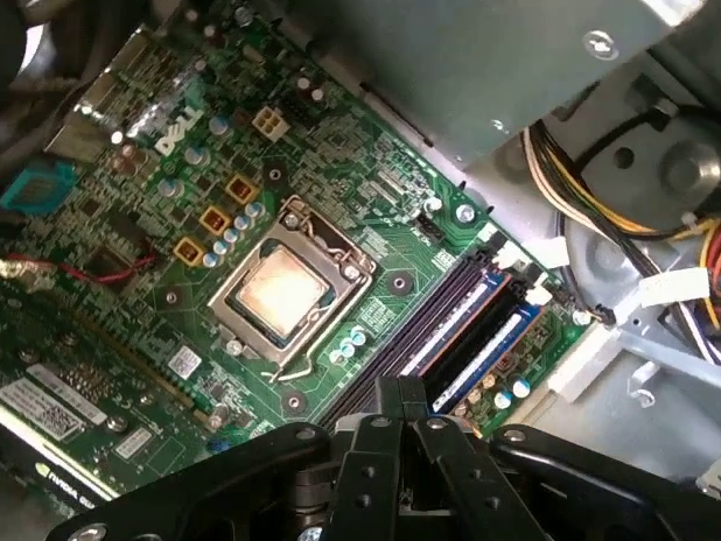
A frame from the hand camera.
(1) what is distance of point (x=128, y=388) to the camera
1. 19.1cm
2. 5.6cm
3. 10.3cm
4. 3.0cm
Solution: 1
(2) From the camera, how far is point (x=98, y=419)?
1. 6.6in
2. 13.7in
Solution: 1
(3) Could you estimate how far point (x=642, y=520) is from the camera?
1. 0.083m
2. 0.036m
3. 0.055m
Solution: 1
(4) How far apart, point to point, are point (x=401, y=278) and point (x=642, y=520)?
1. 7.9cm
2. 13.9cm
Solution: 2
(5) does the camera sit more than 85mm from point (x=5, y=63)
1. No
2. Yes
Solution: 2
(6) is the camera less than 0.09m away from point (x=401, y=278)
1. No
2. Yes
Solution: 1
